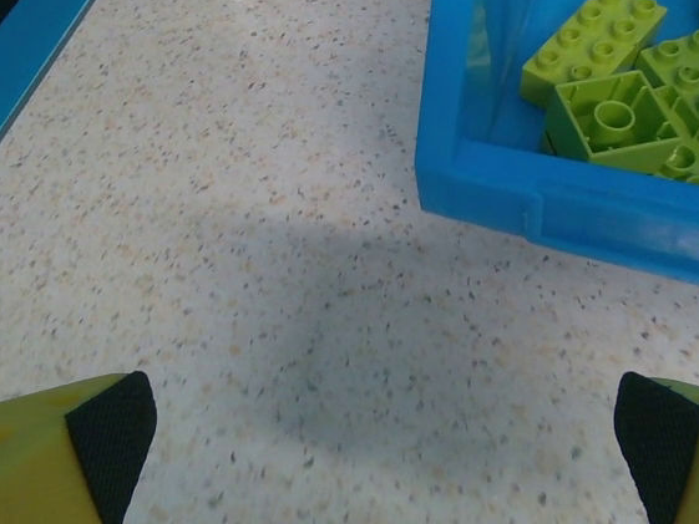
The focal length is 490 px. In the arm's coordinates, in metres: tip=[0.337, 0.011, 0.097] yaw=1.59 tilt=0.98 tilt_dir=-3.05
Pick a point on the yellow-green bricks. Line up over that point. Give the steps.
Yellow-green bricks: pixel (596, 41)
Where the gripper would land: (412, 442)
Gap right in the image ≈ 0.085 m
Gap up in the image ≈ 0.156 m
Image right, in the arm's axes = (cos(yaw), sin(yaw)) = (cos(1.59), sin(1.59)) = (-0.019, 1.000)
Image up, in the arm's axes = (-sin(yaw), cos(yaw)) = (-1.000, -0.019)
Move = gap right * image right + gap up * image up = 0.085 * (-0.019, 1.000) + 0.156 * (-1.000, -0.019) = (-0.158, 0.082) m
Target = tip + move = (0.337, 0.011) + (-0.158, 0.082) = (0.179, 0.093) m
Distance to move = sqrt((-0.158)^2 + 0.082^2) = 0.178 m
Lined up before the move (within 0.02 m)? 0.178 >= 0.02, so no
